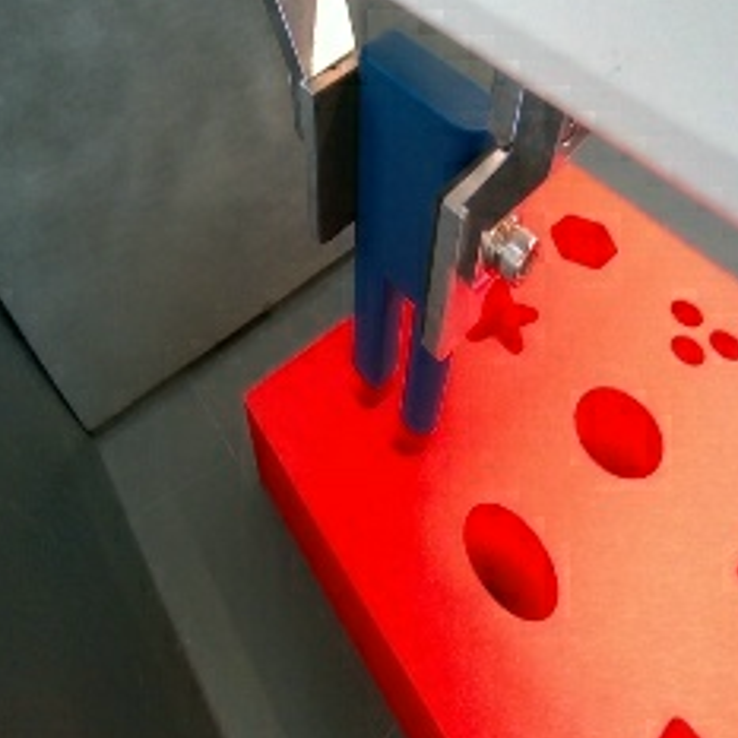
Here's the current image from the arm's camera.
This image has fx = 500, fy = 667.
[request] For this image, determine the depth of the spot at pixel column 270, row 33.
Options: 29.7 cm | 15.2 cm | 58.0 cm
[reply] 29.7 cm
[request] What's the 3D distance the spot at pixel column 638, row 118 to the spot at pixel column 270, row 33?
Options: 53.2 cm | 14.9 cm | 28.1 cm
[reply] 28.1 cm
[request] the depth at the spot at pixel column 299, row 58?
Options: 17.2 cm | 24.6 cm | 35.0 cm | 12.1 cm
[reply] 12.1 cm
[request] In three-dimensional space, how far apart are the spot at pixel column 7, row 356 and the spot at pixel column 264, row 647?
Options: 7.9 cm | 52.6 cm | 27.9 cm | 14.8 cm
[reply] 14.8 cm
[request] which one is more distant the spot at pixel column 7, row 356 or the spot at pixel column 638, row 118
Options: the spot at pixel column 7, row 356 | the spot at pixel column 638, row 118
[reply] the spot at pixel column 7, row 356
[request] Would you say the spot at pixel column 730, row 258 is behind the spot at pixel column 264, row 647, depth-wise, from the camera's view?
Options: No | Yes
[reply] Yes
